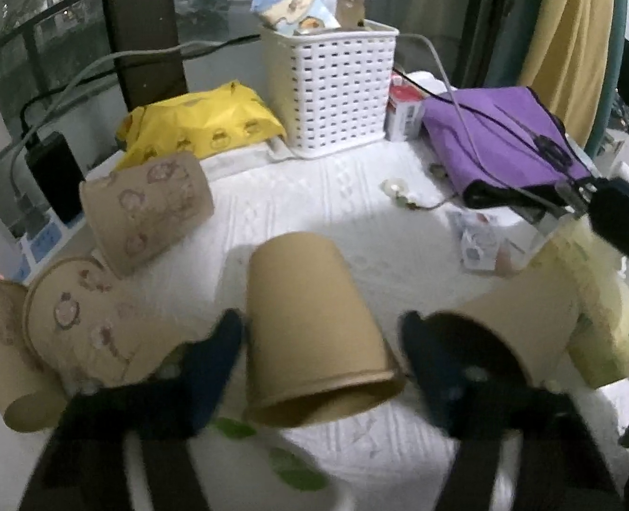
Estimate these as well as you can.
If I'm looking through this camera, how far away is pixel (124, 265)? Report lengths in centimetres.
15.5

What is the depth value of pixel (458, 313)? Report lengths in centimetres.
10.8

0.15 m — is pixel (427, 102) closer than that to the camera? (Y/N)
N

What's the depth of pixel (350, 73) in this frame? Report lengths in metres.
0.199

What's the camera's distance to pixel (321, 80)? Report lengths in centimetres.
19.5

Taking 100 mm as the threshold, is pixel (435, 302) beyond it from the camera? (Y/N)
Y

